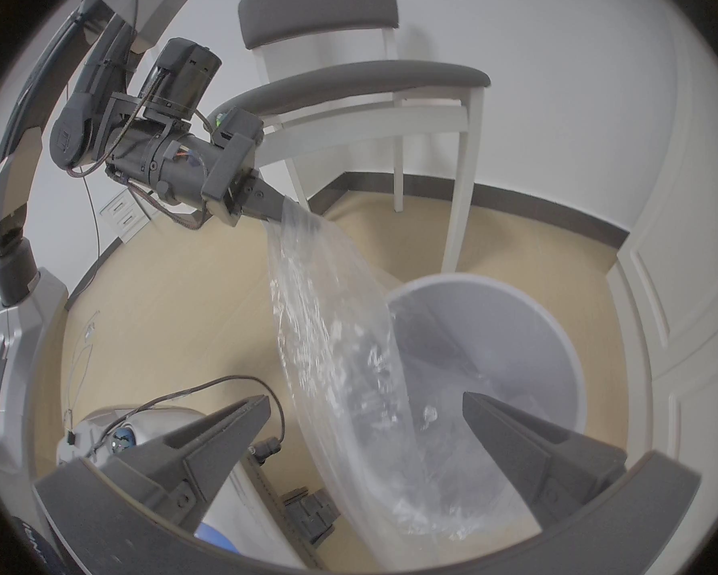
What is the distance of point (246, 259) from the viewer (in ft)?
2.35

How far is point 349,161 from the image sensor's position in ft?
2.67

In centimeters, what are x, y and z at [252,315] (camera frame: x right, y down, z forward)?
(-29.6, 7.6, 53.8)

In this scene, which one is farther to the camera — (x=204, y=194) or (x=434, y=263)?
(x=434, y=263)

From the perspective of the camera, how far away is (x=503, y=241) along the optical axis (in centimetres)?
57.3

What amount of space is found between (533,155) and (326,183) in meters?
0.76

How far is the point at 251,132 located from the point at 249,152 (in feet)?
0.16

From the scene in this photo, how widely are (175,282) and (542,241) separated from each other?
1435 millimetres

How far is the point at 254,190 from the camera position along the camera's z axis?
6.35 inches

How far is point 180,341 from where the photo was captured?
0.52 m

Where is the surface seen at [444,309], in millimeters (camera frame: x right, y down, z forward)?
(104, 26, 241)

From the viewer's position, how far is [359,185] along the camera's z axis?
0.88 metres

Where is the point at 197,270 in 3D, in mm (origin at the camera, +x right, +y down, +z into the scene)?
(-683, -74, 743)

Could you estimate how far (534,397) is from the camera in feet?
0.55

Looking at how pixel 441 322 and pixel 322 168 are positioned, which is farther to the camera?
pixel 322 168

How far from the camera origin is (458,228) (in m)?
0.38

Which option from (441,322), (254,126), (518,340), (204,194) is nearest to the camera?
(204,194)

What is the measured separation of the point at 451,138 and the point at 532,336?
0.70 metres

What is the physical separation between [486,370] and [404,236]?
481 millimetres

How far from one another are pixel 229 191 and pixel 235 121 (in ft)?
0.26

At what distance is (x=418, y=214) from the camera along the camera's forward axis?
2.367ft

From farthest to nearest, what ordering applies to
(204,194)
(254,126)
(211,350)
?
1. (211,350)
2. (254,126)
3. (204,194)
